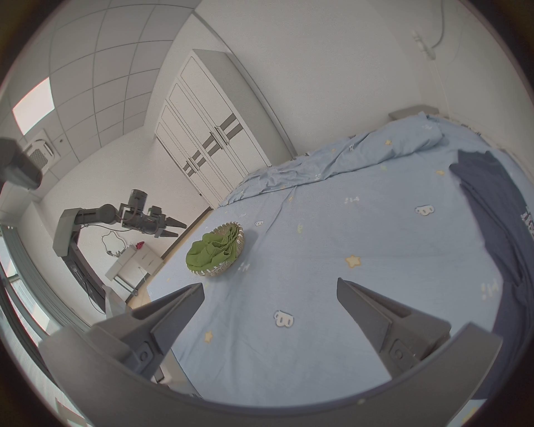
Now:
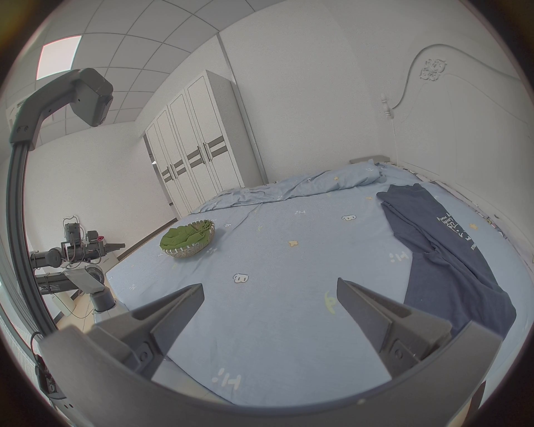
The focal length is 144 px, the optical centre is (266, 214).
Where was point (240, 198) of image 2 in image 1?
[268, 182]
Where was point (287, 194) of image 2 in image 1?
[327, 171]
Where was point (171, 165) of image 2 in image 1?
[189, 158]
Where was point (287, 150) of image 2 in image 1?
[312, 113]
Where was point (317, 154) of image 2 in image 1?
[348, 111]
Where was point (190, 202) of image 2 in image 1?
[218, 191]
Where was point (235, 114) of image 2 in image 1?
[241, 85]
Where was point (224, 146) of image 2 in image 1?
[238, 124]
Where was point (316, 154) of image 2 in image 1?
[348, 111]
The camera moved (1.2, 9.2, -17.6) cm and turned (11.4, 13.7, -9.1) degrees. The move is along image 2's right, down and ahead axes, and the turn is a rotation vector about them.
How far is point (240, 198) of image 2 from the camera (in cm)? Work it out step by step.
Match in image 1: (268, 182)
Lens distortion: small
Corrected for the turn = (268, 182) rotated by (-11.4, -13.7, 9.1) degrees = (236, 209)
Parallax in y = 209 - 198 = 11 px
Pixels from centre = 209 - 214 = -5 px
Depth = (focal length * move down - pixels from centre * move ahead) / parallax = (144 * 9.2 - (-5) * (-17.6)) / 11 = (1324.8 - 88) / 11 = 1236.8 / 11 = 112.4 cm
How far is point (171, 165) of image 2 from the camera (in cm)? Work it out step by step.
Match in image 1: (189, 158)
Lens distortion: too large to triangulate
Estimated depth ~ 194.9 cm
